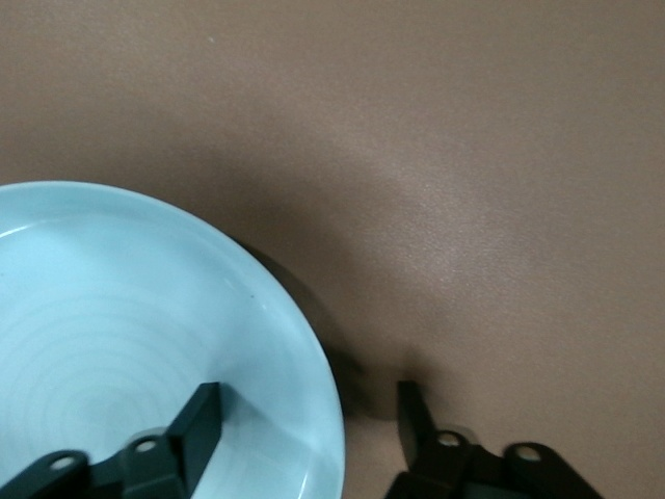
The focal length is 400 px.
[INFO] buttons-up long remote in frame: No.
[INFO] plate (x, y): (124, 333)
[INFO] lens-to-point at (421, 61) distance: 14.2cm.
